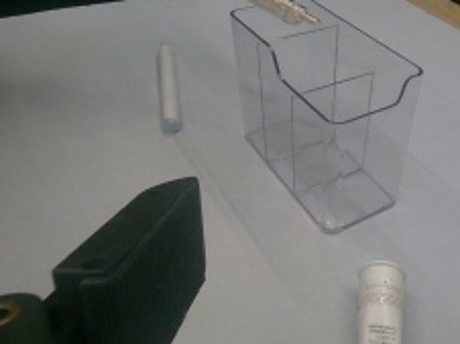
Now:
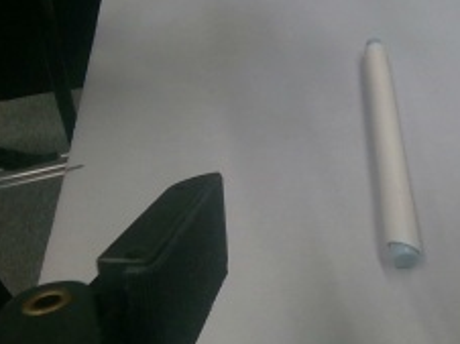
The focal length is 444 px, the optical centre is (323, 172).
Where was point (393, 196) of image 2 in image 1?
[167, 104]
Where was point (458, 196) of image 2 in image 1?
[204, 105]
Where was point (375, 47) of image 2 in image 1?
[164, 45]
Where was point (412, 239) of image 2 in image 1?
[174, 117]
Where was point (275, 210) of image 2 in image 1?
[107, 120]
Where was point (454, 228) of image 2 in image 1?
[200, 117]
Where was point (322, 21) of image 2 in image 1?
[134, 36]
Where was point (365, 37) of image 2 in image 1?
[161, 43]
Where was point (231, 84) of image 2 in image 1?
[76, 71]
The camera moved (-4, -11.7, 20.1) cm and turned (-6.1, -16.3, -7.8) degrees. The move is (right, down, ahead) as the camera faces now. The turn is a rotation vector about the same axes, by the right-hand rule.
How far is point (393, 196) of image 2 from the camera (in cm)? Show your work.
Same point in image 1: (167, 104)
Lens distortion: small
With the camera's turn undone = (167, 104) rotated by (6.1, 16.3, 7.8) degrees = (310, 48)
Shift in y = 48 − 196 = -148 px
Pixels from centre = 48 − 172 = -124 px
Depth = (focal length × move down − pixels from centre × move ahead) ÷ shift = (444 × (-11.7) − (-124) × 20.1) ÷ (-148) = (-5194.8 − (-2492.4)) ÷ (-148) = -2702.4 ÷ (-148) = 18.3 cm
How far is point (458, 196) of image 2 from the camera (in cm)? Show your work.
Same point in image 1: (204, 105)
Lens distortion: small
With the camera's turn undone = (204, 105) rotated by (6.1, 16.3, 7.8) degrees = (345, 51)
Shift in y = 51 − 196 = -145 px
Pixels from centre = 51 − 172 = -121 px
Depth = (focal length × move down − pixels from centre × move ahead) ÷ shift = (444 × (-11.7) − (-121) × 20.1) ÷ (-145) = (-5194.8 − (-2432.1)) ÷ (-145) = -2762.7 ÷ (-145) = 19.1 cm
